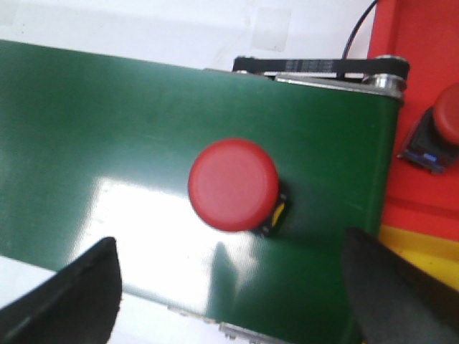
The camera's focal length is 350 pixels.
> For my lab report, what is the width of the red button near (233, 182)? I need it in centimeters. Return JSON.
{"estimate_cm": 3.4}
